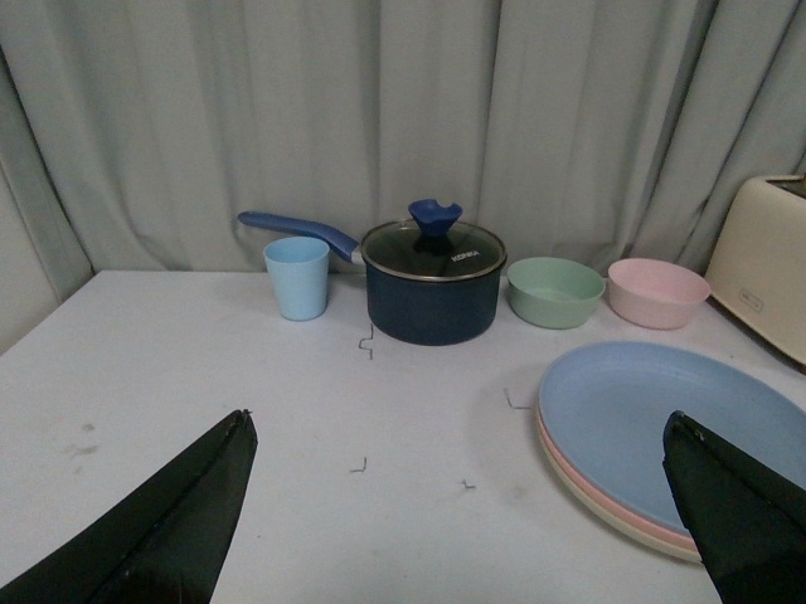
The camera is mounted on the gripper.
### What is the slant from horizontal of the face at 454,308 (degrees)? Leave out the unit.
81

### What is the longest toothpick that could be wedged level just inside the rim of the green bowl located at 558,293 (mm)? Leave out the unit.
111

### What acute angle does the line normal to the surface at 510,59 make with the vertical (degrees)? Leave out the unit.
85

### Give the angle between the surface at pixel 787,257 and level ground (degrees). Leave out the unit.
90

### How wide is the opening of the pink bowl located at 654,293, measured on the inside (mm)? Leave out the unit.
112

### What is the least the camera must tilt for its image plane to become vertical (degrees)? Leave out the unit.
29

